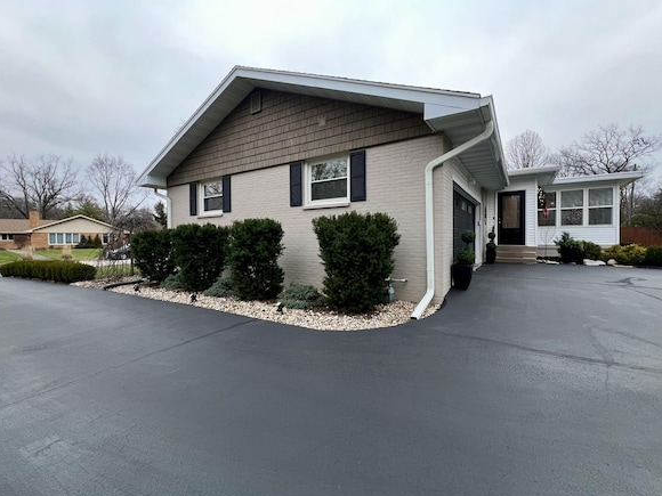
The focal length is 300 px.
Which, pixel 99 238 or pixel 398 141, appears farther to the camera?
pixel 99 238

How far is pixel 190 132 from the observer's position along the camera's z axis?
851cm

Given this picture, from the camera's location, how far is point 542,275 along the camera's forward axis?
8285mm

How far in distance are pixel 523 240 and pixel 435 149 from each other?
844cm

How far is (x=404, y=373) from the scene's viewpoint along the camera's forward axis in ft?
9.89

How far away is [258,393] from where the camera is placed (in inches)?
103

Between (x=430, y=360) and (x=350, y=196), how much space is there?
3991mm

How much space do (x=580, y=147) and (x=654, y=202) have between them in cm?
1050

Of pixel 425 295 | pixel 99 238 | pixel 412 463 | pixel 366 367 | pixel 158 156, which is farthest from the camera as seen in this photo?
pixel 99 238

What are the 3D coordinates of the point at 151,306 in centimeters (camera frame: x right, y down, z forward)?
(-375, 121, 612)

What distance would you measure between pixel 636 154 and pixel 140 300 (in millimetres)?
35850

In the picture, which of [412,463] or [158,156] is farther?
[158,156]

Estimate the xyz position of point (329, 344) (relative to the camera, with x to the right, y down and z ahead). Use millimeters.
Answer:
(-27, 1240, 3812)

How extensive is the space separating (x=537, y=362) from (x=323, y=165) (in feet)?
18.0

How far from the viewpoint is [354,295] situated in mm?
4963

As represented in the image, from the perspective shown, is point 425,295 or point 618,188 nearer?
point 425,295

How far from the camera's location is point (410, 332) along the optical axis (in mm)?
4235

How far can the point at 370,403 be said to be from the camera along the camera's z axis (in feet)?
8.11

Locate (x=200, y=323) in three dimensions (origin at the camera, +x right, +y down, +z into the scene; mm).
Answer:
(-2154, 1236, 4845)

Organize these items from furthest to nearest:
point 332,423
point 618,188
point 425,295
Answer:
point 618,188
point 425,295
point 332,423

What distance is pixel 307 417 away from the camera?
2264 mm

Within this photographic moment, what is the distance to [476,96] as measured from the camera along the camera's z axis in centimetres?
454

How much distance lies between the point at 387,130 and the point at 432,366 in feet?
14.9
